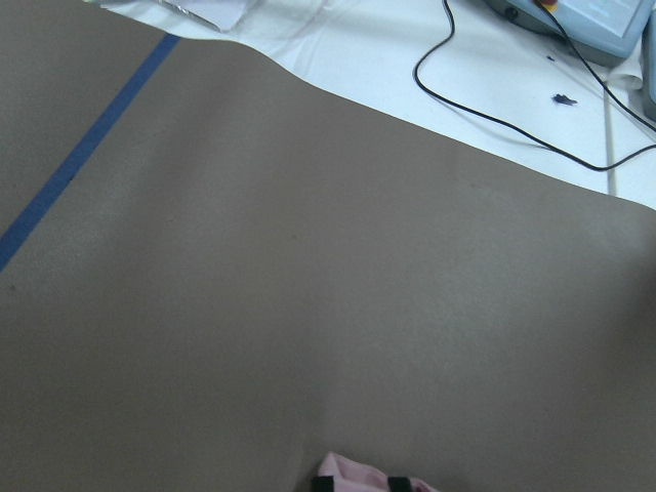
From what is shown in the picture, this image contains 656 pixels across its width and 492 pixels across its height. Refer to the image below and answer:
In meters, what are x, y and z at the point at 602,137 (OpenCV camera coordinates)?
(0.308, -0.125, 0.535)

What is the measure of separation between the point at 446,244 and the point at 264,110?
138 millimetres

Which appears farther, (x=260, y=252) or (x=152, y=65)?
(x=152, y=65)

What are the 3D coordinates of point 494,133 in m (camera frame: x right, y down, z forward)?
(0.173, -0.120, 0.498)

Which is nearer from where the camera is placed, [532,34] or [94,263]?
[94,263]

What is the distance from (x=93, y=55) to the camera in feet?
0.941

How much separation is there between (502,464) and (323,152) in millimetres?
193

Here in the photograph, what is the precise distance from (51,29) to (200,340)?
0.221 meters

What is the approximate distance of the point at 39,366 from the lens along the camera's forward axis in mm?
197

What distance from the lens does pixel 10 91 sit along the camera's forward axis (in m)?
0.261

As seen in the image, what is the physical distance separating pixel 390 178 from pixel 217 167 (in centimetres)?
10.3

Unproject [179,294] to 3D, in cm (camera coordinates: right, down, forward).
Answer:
(-7.0, 2.2, 22.6)

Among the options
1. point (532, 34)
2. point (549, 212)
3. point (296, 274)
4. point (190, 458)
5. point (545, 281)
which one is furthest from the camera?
point (532, 34)

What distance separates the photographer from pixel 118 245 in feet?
0.758

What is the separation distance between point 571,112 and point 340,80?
0.897ft

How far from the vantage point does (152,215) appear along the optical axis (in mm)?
243

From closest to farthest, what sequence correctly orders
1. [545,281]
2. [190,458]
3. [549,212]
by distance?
[190,458] → [545,281] → [549,212]

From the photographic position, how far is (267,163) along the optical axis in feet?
0.906

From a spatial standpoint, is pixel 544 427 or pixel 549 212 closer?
pixel 544 427

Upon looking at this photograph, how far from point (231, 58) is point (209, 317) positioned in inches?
7.07

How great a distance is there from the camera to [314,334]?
0.231 m

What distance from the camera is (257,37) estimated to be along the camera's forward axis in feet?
1.605

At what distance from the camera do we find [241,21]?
1.628ft
